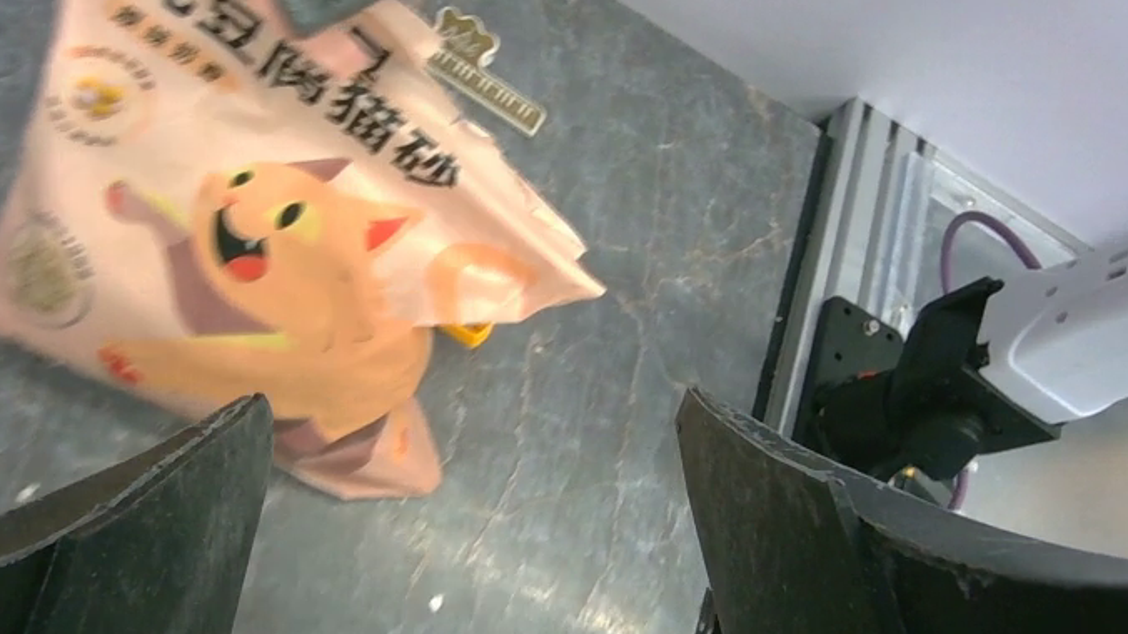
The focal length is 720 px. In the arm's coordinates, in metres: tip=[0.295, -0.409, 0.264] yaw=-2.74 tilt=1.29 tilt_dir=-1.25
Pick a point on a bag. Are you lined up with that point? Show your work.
Bag: at (269, 216)
Spot straight below the gripper: (337, 537)
Offset right in the image ~ -0.051 m
Offset up in the image ~ 0.116 m
Image right, in the arm's axes = (cos(yaw), sin(yaw)) = (cos(-2.74), sin(-2.74)) = (-0.920, -0.391)
Image up, in the arm's axes = (-sin(yaw), cos(yaw)) = (0.391, -0.920)
Move = offset right * image right + offset up * image up = -0.051 * (-0.920, -0.391) + 0.116 * (0.391, -0.920) = (0.092, -0.087) m
New position = tip + move = (0.295, -0.409) + (0.092, -0.087) = (0.387, -0.496) m
Distance to move = sqrt(0.092**2 + (-0.087)**2) = 0.127 m
Lined up (within 0.02 m)? 0.127 >= 0.02, so no
